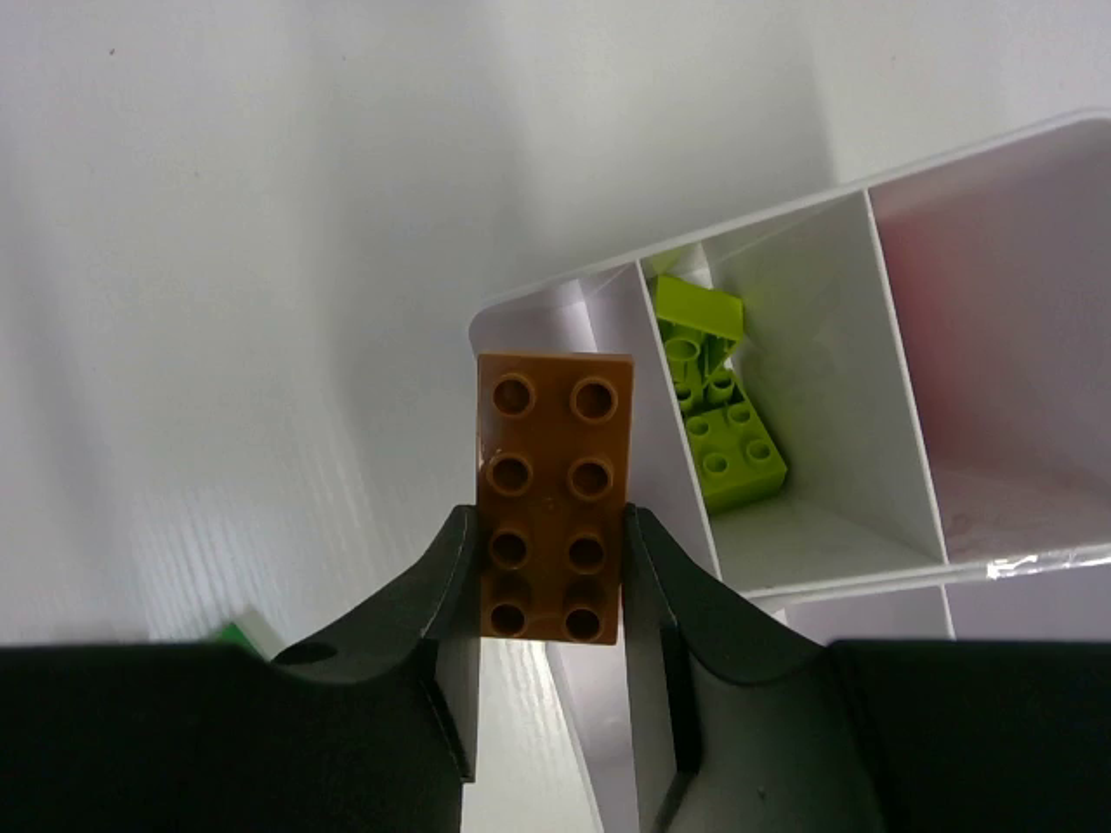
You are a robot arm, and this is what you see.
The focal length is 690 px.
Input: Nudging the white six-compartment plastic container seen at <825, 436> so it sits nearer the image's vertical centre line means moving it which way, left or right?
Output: left
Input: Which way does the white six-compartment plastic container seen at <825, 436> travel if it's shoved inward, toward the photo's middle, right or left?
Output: left
